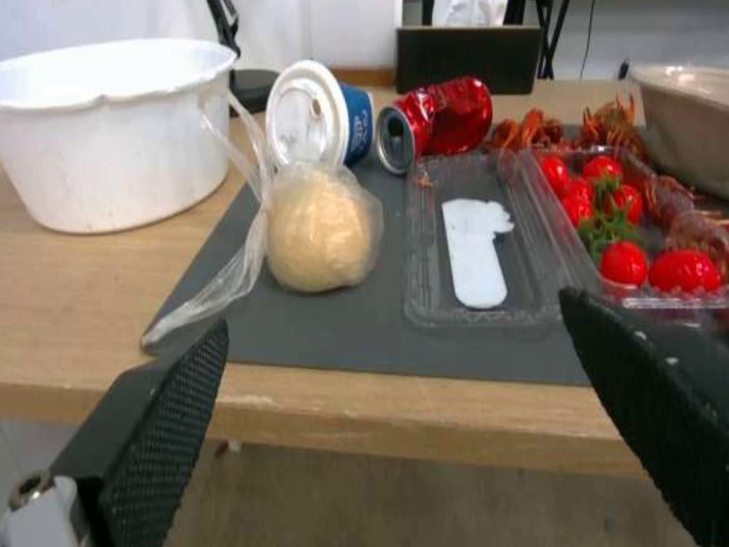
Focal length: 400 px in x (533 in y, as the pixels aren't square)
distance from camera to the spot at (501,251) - 30.8 cm
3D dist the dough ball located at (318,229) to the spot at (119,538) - 20.6 cm
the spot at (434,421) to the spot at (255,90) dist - 53.1 cm
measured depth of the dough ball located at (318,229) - 26.7 cm
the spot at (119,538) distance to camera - 7.0 cm
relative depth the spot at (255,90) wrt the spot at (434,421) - 41.1 cm
